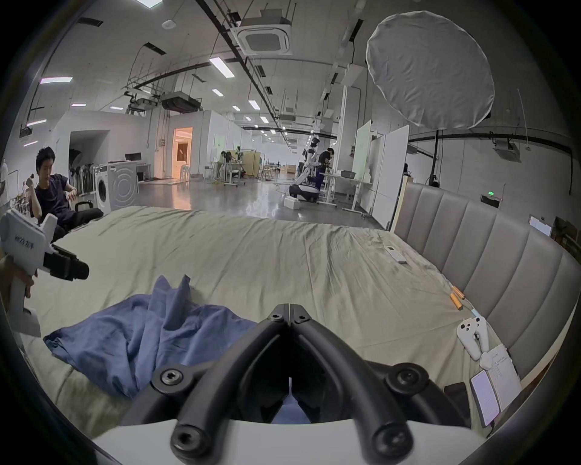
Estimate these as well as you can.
pixel 159,140 or pixel 332,327 farther away: pixel 159,140
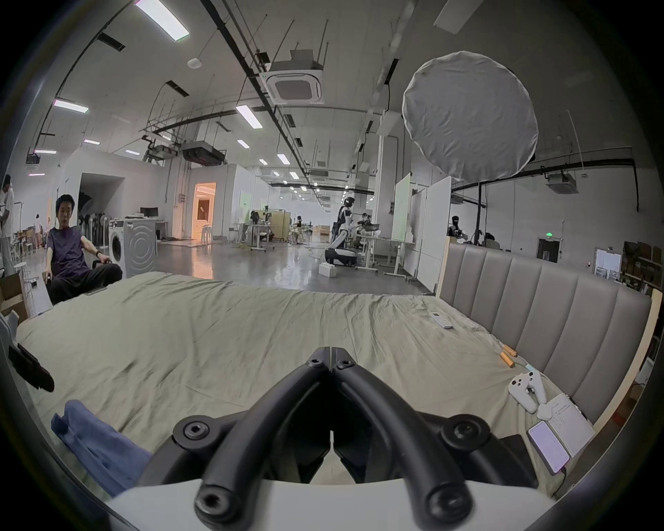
pixel 250,180 or pixel 330,99 farther away: pixel 250,180
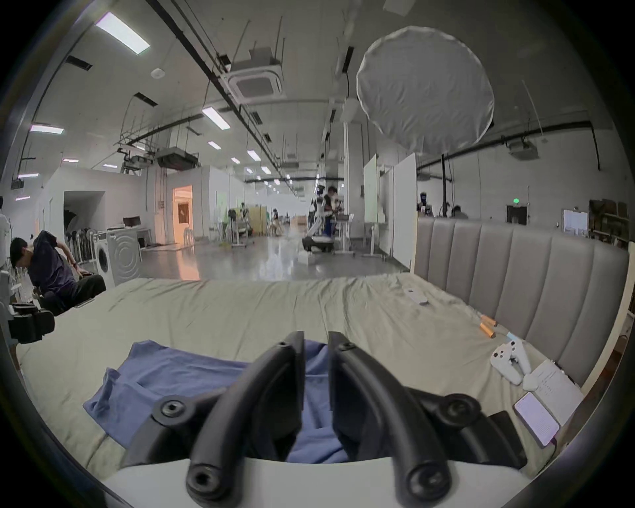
pixel 353,111 or pixel 263,244 farther away: pixel 263,244
